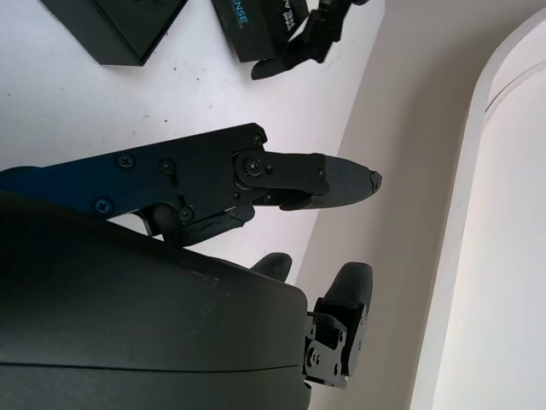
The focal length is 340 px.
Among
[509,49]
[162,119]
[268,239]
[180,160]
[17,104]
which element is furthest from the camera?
[509,49]

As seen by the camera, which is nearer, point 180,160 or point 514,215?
point 180,160

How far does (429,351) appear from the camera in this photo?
0.420m

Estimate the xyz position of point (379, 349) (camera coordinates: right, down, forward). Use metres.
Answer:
(0.146, 0.212, 0.492)

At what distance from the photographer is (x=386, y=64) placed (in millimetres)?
638

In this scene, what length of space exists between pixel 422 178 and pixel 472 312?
0.728 ft

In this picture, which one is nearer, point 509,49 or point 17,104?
point 17,104

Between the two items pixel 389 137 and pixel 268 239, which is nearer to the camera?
pixel 268 239

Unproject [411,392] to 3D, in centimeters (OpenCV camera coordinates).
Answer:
(16.2, 23.1, 41.1)

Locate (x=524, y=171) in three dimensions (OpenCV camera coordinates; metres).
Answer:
(0.412, -0.058, 0.561)

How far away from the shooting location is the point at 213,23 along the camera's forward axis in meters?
0.295

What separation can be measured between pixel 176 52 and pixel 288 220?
0.903ft

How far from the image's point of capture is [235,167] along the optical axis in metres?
0.088

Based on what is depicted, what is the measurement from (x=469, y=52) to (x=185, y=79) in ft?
1.874

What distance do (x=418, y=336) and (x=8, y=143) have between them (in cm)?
50.9

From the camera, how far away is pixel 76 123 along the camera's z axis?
0.207m

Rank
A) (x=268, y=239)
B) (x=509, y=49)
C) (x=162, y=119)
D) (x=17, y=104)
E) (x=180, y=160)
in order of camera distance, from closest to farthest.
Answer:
(x=180, y=160) < (x=17, y=104) < (x=162, y=119) < (x=268, y=239) < (x=509, y=49)

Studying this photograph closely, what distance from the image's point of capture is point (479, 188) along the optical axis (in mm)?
564

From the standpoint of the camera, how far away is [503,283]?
51.4 cm

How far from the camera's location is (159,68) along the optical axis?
0.842 feet

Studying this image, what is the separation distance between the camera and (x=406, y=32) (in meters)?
0.652

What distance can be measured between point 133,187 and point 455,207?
1.591 ft

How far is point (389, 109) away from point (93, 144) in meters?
0.522
